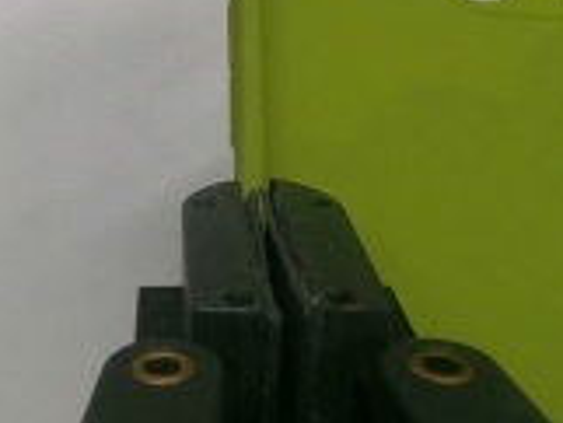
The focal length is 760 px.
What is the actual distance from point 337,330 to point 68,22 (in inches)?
7.01

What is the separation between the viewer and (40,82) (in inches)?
8.28

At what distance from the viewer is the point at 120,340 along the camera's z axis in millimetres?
175

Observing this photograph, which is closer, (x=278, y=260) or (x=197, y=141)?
(x=278, y=260)

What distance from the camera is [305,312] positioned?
7.5 cm

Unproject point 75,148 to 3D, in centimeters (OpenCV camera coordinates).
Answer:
(-5.6, -1.7, 20.1)

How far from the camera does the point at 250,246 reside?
0.085 metres

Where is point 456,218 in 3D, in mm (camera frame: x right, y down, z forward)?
(24, 1, 110)

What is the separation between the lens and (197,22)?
229 mm

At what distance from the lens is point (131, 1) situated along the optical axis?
0.755 ft

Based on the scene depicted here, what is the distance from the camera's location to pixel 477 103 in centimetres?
12.1

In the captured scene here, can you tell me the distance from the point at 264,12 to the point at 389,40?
0.021 meters

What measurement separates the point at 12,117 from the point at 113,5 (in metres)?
0.051

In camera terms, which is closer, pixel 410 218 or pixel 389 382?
pixel 389 382

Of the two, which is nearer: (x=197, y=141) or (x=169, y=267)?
(x=169, y=267)

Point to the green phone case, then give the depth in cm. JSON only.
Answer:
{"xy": [484, 152], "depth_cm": 11.7}

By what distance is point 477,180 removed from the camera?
114 mm

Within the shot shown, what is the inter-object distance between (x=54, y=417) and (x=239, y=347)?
0.346 feet
